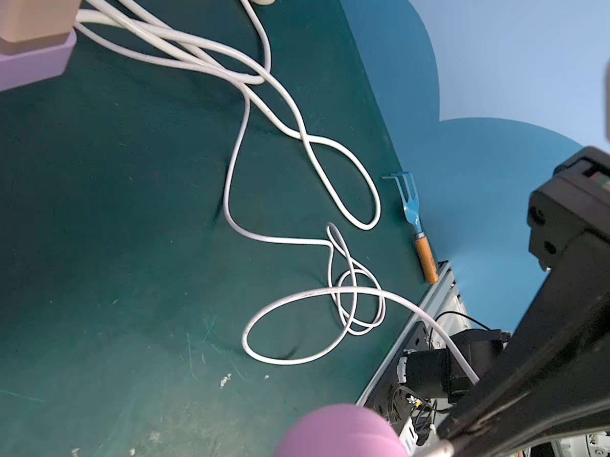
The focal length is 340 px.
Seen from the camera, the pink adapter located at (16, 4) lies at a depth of 19.5 centimeters.
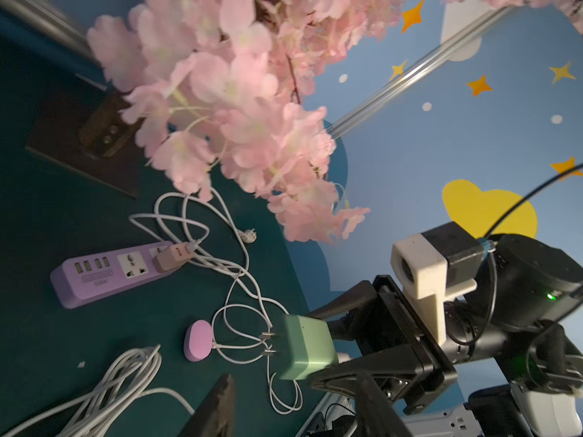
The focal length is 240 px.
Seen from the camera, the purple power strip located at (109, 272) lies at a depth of 31.3 centimeters.
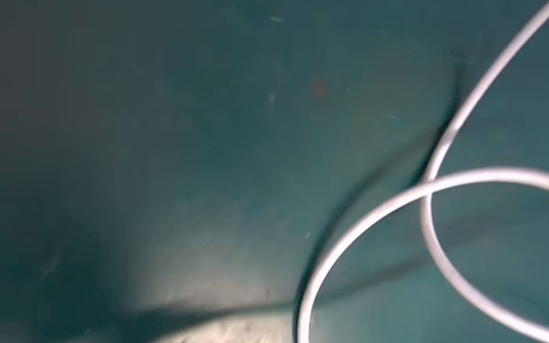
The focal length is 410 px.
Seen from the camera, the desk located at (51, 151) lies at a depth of 11.7 centimeters.
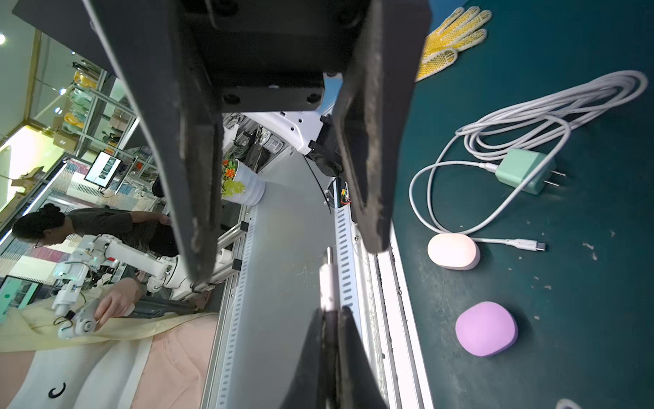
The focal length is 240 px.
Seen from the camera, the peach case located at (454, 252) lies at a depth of 31.0 centimeters.
